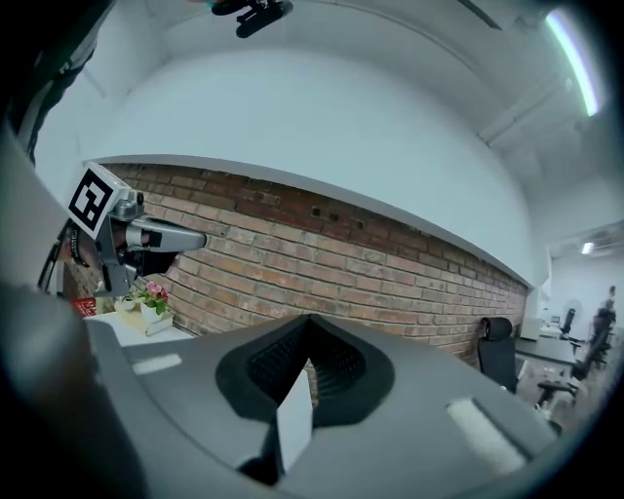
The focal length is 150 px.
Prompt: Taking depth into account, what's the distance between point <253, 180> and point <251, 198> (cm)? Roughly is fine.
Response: 8

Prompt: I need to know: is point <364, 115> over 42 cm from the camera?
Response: yep

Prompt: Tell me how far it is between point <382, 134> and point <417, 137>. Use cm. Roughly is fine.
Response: 25

